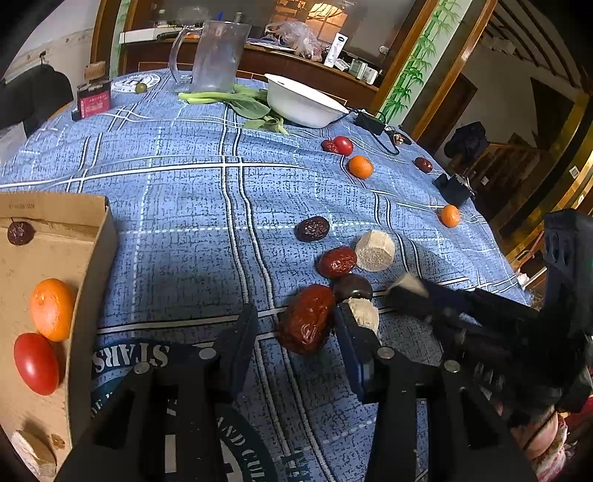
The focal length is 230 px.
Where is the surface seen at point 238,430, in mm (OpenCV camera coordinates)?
(-29, 91, 85)

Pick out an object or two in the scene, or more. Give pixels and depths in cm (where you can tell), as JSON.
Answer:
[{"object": "big red date", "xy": [307, 318], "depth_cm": 11.4}, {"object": "cardboard box", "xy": [88, 259]}]

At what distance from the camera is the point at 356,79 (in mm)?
698

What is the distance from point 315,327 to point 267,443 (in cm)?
7.0

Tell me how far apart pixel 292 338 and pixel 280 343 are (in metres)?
0.016

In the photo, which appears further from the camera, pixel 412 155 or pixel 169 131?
pixel 412 155

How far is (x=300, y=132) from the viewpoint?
305 mm

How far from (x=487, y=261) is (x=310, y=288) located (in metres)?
0.372

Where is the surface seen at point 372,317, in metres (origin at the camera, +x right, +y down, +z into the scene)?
(0.045, 0.040, 0.124)

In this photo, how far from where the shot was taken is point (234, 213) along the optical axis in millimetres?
169

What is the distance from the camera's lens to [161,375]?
62mm

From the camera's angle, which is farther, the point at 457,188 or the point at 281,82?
the point at 457,188

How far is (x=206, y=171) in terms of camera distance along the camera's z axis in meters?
0.185

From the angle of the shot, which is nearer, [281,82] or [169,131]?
[169,131]

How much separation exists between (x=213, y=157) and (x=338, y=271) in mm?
158

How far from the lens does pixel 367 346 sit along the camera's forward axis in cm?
8.0

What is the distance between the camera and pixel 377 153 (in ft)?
1.209

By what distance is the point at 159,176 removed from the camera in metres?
0.164
